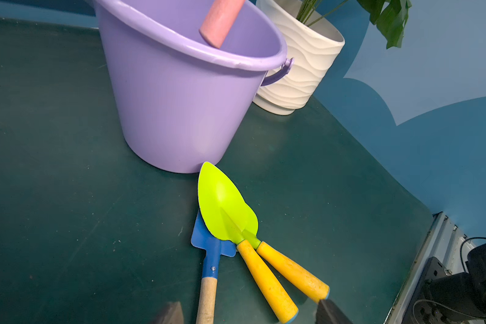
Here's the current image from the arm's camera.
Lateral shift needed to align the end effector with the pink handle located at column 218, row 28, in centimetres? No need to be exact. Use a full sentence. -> The side-to-side move that centers the gripper on the pink handle located at column 218, row 28 is 3 cm to the left.
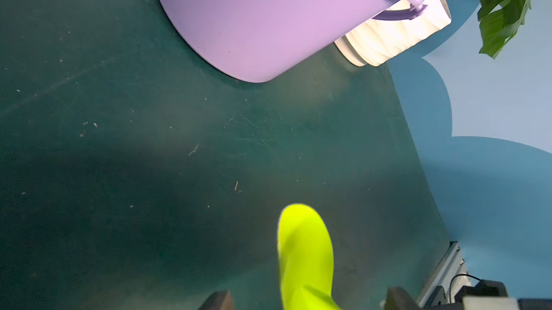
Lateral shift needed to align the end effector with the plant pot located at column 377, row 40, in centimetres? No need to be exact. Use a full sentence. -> The side-to-side move that centers the gripper on the plant pot located at column 377, row 40 is 12 cm to the right.
